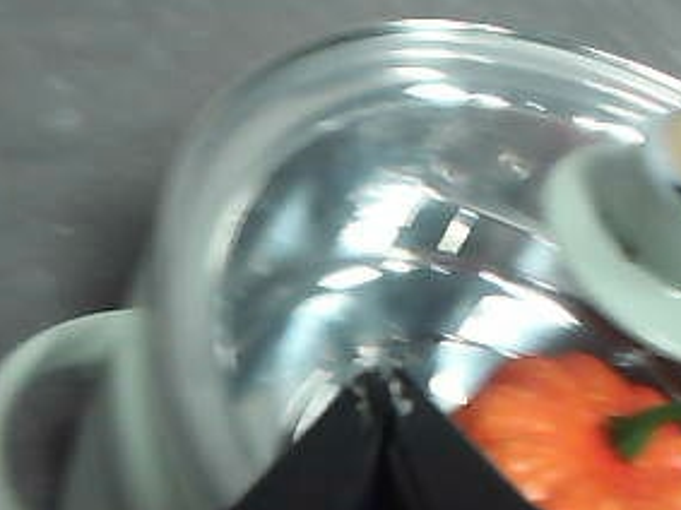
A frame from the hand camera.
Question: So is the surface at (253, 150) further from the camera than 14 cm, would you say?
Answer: Yep

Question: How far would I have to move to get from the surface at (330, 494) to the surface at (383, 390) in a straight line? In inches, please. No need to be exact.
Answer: Approx. 1 in

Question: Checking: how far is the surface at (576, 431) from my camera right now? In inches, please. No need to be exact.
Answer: Approx. 12 in

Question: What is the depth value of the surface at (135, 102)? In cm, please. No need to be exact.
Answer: Approx. 49 cm

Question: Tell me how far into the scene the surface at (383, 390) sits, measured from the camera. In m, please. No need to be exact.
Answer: Approx. 0.13 m

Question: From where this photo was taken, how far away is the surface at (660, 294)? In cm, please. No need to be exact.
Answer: Approx. 24 cm

